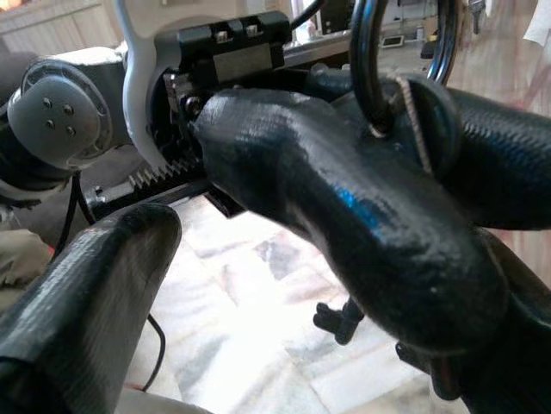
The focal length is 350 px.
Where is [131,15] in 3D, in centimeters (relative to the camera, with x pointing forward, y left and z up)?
(10.6, 4.4, 5.8)

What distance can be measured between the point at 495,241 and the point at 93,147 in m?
0.198

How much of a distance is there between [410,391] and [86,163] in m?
0.911

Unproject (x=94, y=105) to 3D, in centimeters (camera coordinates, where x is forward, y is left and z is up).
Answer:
(18.1, 9.5, 5.1)

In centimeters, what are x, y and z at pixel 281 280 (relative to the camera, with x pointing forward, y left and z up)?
(112.9, -2.1, -25.4)

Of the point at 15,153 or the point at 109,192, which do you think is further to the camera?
the point at 15,153

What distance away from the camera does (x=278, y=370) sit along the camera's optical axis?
918 mm

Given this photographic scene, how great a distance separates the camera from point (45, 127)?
18.9cm

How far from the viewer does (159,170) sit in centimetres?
11.2

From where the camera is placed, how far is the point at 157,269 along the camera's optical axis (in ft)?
0.275

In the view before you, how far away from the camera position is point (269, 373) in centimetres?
91.7

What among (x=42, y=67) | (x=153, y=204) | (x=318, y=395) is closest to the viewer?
(x=153, y=204)

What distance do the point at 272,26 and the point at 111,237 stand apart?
7.6 centimetres

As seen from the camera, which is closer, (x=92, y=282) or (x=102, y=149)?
(x=92, y=282)

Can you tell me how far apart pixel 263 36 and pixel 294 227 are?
70mm

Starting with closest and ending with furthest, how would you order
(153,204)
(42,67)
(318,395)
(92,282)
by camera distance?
(92,282) → (153,204) → (42,67) → (318,395)

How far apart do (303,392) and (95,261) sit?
944 millimetres

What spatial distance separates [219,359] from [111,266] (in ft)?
3.292

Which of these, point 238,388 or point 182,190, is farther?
point 238,388

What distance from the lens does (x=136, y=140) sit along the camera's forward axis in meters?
0.126

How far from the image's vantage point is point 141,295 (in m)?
0.074

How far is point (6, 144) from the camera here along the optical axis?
0.200 metres

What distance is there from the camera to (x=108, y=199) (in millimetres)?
100
